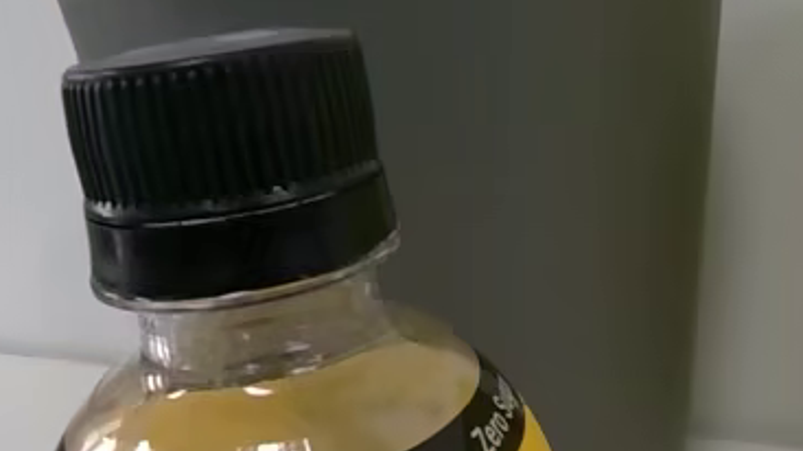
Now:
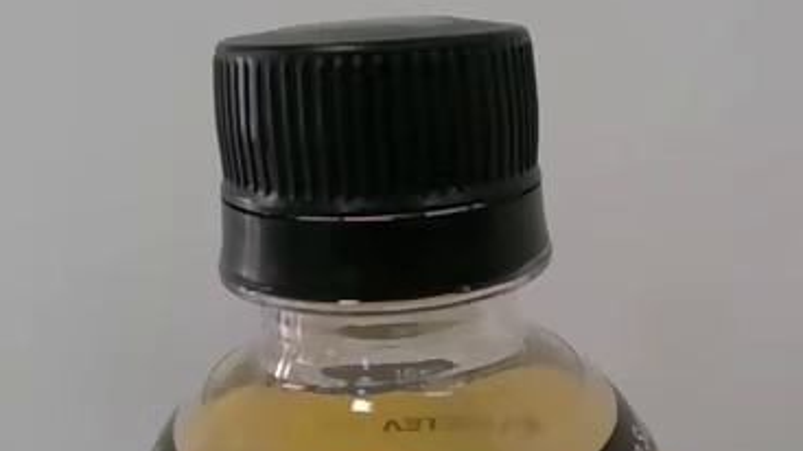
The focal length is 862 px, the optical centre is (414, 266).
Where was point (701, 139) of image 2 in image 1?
out of view
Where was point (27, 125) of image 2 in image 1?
out of view
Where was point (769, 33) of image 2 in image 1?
out of view
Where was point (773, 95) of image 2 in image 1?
out of view
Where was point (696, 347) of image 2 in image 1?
out of view
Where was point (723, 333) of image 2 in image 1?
out of view
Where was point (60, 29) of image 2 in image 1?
out of view
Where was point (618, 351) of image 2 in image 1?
out of view
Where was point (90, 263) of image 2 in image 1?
out of view
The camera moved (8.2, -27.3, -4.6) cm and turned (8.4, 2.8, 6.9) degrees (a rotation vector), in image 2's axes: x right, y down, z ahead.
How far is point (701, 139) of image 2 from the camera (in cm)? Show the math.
In image 1: out of view, so can't triangulate
Estimated depth ~ 27.6 cm
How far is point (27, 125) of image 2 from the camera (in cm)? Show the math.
In image 1: out of view, so can't triangulate
Estimated depth ~ 36.3 cm
